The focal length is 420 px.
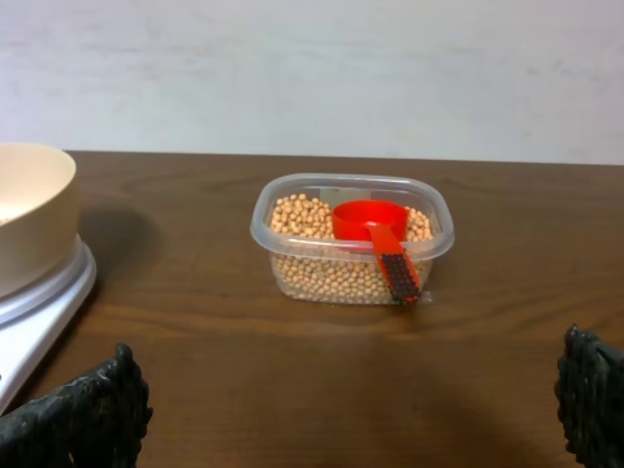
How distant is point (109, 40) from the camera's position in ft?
1.777

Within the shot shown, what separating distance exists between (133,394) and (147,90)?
558mm

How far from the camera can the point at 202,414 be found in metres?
0.271

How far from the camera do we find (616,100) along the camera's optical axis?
1.806 feet

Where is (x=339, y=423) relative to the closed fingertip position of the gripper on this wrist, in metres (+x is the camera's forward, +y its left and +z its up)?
(0.168, -0.011, -0.084)

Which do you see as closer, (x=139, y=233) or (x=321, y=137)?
(x=139, y=233)

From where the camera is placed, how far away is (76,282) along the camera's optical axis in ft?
1.123

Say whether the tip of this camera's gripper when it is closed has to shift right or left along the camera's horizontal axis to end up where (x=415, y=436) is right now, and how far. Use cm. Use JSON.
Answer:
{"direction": "right", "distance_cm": 5.7}

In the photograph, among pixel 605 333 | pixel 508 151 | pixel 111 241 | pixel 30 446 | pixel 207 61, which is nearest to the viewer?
pixel 30 446

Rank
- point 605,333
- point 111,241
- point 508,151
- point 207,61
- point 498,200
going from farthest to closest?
point 508,151 → point 207,61 → point 498,200 → point 111,241 → point 605,333

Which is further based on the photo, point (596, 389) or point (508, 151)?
point (508, 151)

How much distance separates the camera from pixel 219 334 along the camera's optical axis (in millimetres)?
327

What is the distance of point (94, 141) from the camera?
613 millimetres

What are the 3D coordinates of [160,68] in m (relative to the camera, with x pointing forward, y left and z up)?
(0.557, 0.195, 0.215)

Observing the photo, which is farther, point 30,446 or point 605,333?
point 605,333

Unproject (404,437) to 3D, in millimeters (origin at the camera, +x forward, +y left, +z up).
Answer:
(254, -57, -124)

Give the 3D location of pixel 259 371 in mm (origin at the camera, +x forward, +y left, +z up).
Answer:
(298, 36, -96)

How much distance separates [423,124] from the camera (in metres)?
0.580

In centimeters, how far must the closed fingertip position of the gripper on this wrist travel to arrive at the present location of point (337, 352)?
22.2

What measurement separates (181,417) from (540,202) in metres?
0.459

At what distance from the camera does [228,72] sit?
0.555m

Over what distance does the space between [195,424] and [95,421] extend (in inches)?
8.06

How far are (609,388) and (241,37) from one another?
0.554 m

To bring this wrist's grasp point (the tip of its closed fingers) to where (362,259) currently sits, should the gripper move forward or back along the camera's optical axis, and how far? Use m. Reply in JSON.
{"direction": "forward", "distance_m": 0.205}

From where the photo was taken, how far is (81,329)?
332 millimetres

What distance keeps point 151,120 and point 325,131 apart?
240mm

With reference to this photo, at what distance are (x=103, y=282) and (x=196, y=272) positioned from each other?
0.256ft
